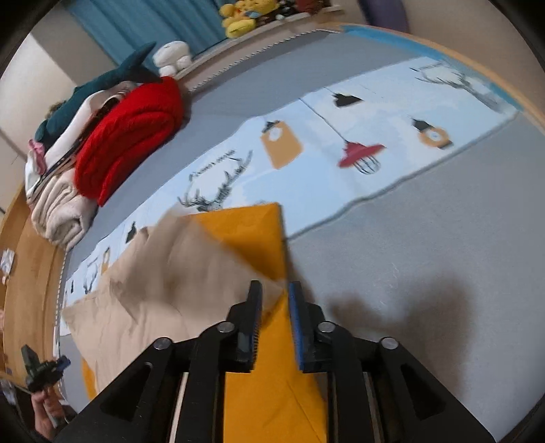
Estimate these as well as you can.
Does the red knitted blanket near (129, 136) fall at a range of less than 30 cm from the camera?

no

Distance from the spot at pixel (211, 68) to the pale blue printed runner near (375, 143)?

102.5 cm

Who is nearer to the camera, the spot at pixel (372, 269) or the pale blue printed runner near (375, 143)?

the spot at pixel (372, 269)

